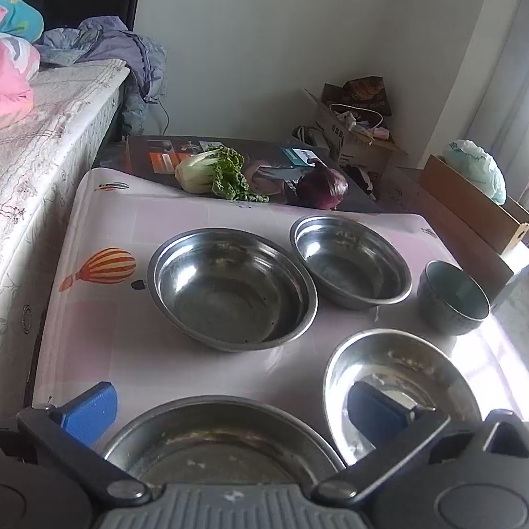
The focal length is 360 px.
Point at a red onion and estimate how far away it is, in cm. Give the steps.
Position in the image: (323, 187)
Endpoints: (303, 176), (340, 201)
Size in pixels = sqrt((340 - 303)**2 + (201 - 176)**2) = 45 px
Actual size ~ 8.5 cm
Distance = focal length * actual size / size in pixels = 360 * 8.5 / 45 = 68.0 cm
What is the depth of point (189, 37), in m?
1.397
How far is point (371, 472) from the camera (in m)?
0.063
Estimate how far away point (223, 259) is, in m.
0.395
